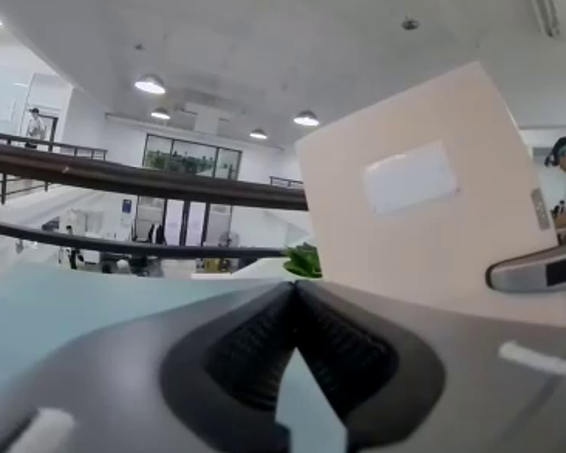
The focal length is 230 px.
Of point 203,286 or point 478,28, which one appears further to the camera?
point 478,28

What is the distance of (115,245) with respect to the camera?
0.593 m

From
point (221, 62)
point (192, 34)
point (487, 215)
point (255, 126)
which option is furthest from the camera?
point (255, 126)

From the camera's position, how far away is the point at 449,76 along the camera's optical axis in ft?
0.604

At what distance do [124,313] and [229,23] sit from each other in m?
3.853

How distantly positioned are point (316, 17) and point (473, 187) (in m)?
3.573

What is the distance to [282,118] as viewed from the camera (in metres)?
5.492

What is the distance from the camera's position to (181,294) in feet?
1.685

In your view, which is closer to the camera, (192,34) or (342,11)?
(342,11)

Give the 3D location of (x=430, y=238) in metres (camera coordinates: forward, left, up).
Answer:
(0.217, -0.149, -0.018)

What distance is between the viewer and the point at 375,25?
7.676 feet

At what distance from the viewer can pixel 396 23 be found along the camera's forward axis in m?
2.229

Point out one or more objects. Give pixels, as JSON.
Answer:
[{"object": "railing", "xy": [19, 161]}]

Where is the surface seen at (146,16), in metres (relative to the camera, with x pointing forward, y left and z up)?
(2.238, 2.106, 2.986)

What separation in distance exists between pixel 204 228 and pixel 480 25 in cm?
779.5

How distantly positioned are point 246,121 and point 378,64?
3.546 metres

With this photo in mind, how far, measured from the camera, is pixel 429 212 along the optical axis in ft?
0.709

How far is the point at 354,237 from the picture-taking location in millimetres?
261
